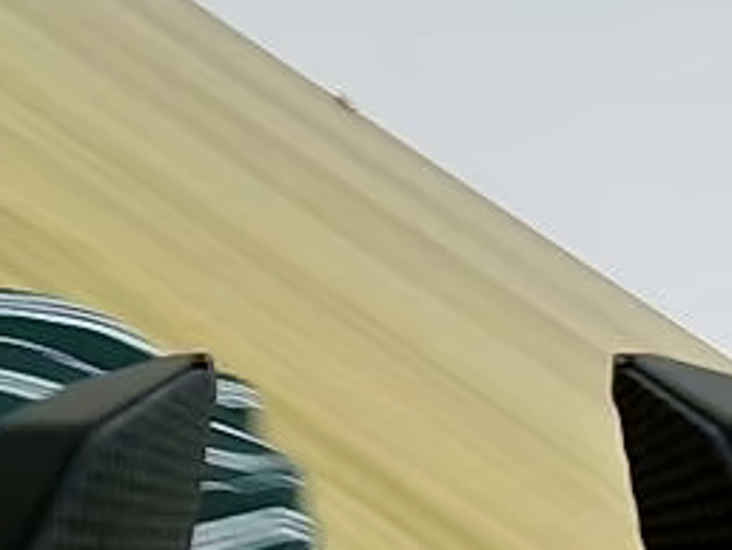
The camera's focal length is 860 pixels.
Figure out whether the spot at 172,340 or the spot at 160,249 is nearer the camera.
The spot at 172,340
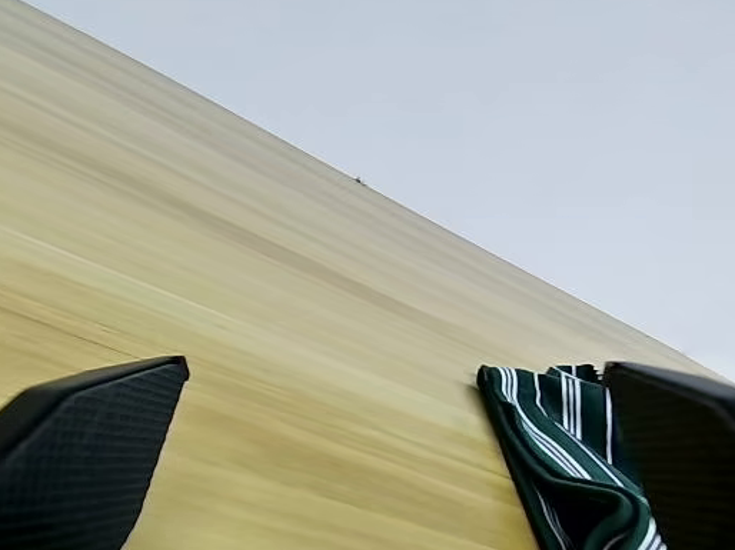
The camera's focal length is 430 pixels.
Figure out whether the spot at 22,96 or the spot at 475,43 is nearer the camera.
The spot at 22,96
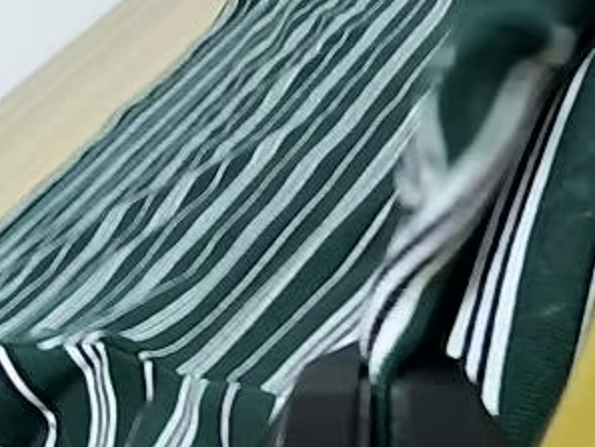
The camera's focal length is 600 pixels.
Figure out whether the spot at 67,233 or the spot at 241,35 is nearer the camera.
The spot at 67,233
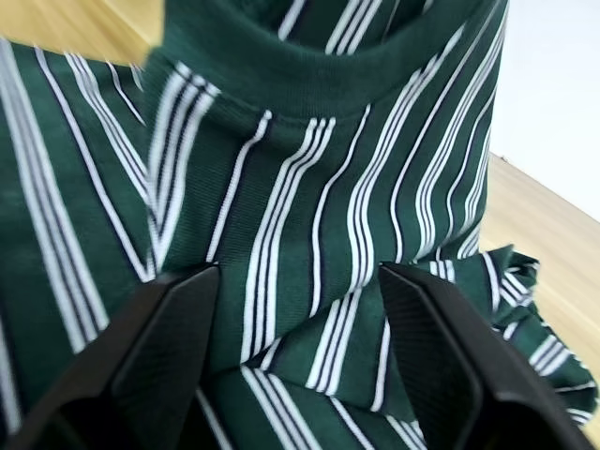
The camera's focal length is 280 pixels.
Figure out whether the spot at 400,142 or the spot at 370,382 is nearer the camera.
The spot at 370,382
